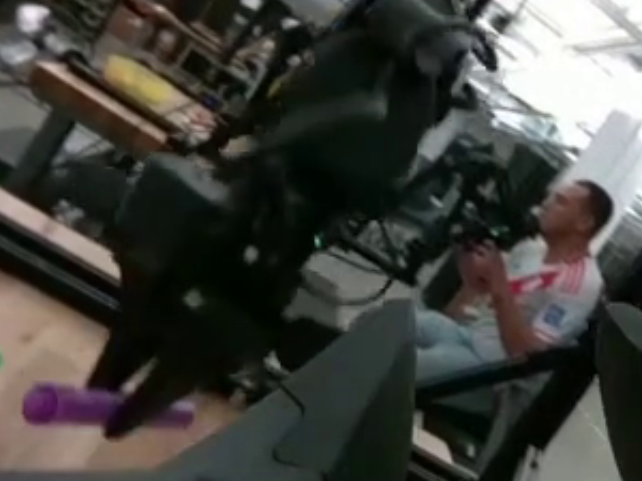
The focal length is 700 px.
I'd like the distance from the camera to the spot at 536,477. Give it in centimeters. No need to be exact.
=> 77cm
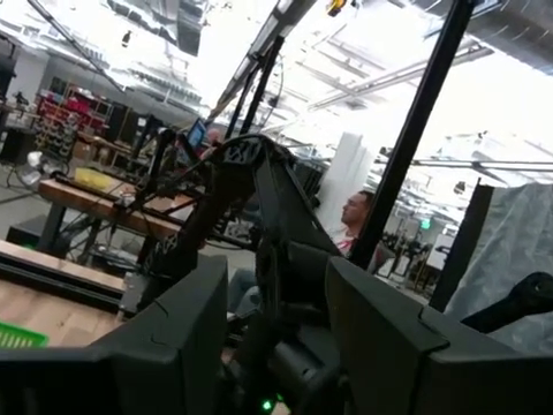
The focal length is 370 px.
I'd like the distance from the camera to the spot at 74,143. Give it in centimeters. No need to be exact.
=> 455cm
